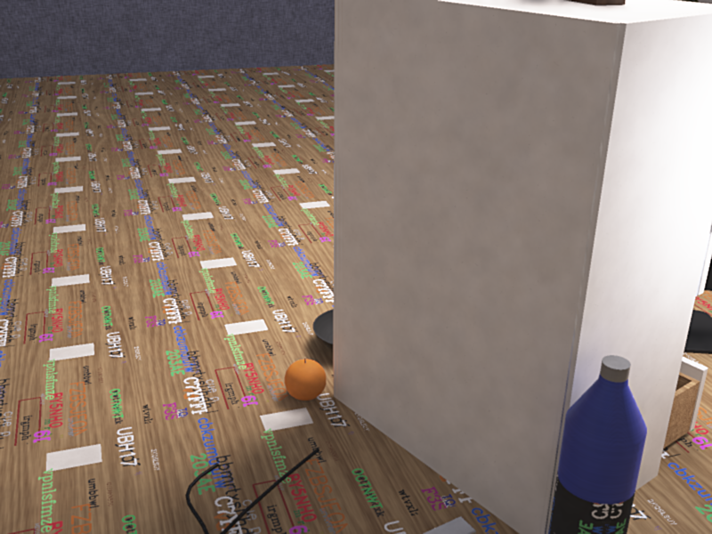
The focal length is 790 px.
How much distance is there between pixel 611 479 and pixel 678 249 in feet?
0.98

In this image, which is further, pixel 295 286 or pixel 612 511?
pixel 295 286

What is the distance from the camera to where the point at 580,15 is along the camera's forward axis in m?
0.81

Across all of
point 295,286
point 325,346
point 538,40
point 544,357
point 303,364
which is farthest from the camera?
point 295,286

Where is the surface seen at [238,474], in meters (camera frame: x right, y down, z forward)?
(-0.170, 0.303, 1.152)

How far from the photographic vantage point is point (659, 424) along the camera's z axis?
1.11 metres

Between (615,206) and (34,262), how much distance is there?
4.651ft

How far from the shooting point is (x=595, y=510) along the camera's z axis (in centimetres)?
88.3

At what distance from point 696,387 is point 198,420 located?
30.59 inches

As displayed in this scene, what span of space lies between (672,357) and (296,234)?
1131 mm

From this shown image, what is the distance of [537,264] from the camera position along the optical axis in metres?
0.91

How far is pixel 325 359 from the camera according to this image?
1.46 meters

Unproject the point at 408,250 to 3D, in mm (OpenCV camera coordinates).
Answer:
(73, -23, 1089)

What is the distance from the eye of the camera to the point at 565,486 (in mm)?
900

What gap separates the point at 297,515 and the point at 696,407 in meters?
0.64

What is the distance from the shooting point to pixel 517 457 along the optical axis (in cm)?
101.8

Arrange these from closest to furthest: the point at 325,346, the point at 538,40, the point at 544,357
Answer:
the point at 538,40 < the point at 544,357 < the point at 325,346

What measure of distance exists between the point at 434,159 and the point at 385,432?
466 millimetres

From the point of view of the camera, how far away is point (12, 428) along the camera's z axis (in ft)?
4.09

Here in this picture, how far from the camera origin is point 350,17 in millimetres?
1065

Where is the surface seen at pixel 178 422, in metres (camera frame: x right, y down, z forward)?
(-0.285, 0.249, 1.268)

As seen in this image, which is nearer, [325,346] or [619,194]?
[619,194]
